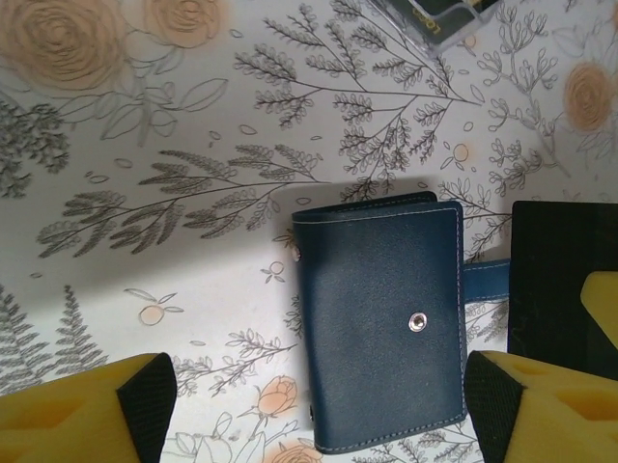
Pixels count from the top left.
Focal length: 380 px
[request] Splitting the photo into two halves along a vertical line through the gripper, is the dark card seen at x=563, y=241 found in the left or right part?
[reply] Right.
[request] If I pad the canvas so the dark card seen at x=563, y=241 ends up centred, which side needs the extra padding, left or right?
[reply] Right.
